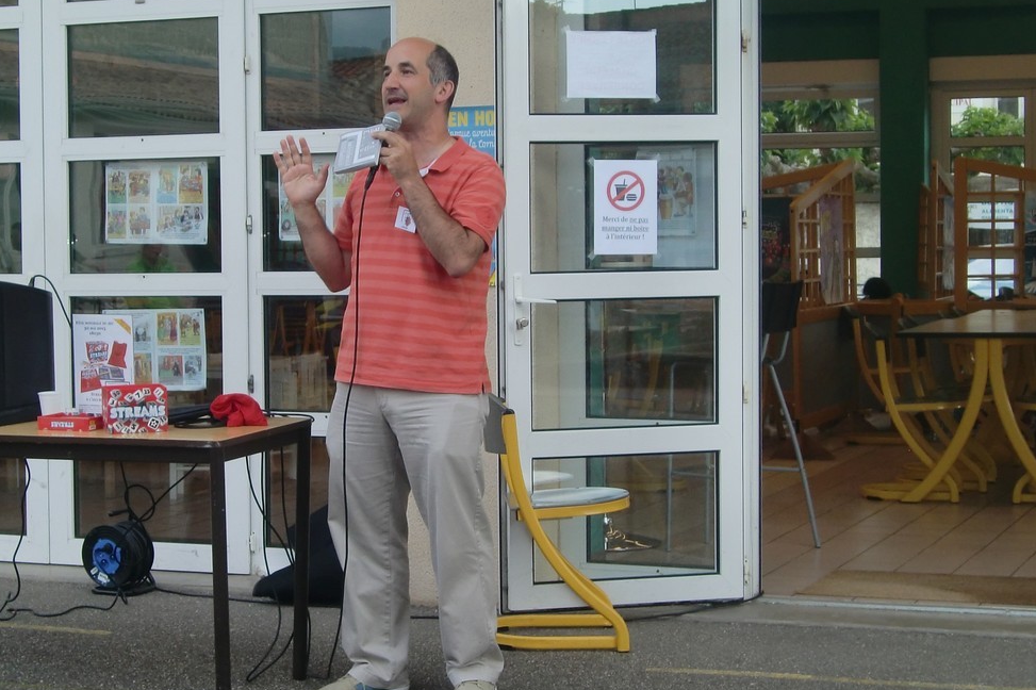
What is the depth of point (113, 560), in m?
5.098
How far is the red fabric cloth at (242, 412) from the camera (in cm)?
396.3
